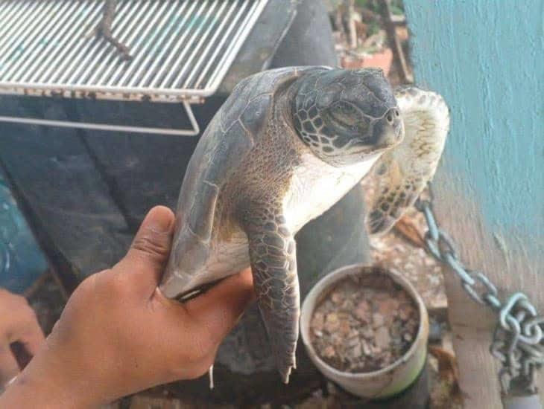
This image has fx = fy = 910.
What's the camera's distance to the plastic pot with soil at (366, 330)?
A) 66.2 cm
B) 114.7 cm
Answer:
B) 114.7 cm
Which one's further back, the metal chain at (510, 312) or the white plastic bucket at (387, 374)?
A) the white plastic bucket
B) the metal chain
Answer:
A) the white plastic bucket
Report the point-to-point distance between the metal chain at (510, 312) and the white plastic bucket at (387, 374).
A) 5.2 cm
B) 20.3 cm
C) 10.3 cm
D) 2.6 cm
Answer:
B) 20.3 cm
